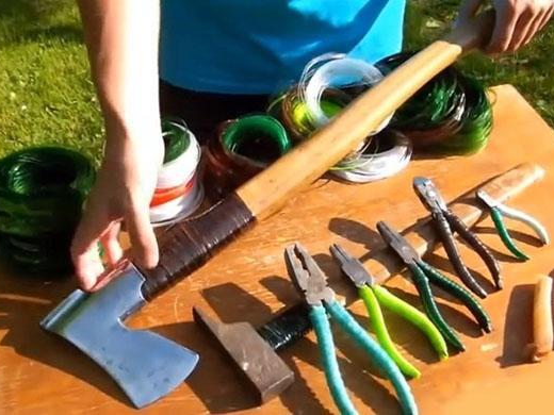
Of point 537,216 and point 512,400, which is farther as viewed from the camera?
point 537,216

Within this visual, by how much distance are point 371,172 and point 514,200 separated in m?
0.18

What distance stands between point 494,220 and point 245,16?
423 mm

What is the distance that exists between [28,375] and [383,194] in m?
0.50

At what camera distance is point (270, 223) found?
1.29 metres

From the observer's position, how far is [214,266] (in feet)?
4.02

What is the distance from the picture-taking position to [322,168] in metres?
1.25

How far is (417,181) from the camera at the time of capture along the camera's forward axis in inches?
51.3

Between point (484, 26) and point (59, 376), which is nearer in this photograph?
point (59, 376)

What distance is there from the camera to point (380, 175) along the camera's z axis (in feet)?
4.42

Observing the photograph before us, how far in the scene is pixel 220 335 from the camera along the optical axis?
1.12m

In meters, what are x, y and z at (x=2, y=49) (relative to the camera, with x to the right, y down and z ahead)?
(-0.77, -0.44, 2.94)

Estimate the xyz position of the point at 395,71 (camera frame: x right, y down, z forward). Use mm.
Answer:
(149, -170, 1321)

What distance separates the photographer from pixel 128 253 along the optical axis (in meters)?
1.16

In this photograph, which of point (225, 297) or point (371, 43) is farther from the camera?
point (371, 43)

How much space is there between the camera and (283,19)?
1.39 m

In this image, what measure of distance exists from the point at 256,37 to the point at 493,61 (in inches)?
65.9

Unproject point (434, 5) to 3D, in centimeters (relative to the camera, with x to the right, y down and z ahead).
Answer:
(48, -62, 324)

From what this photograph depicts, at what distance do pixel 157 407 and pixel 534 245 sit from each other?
1.64 ft

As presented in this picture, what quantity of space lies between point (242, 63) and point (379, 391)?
54cm

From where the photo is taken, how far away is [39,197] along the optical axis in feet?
3.77
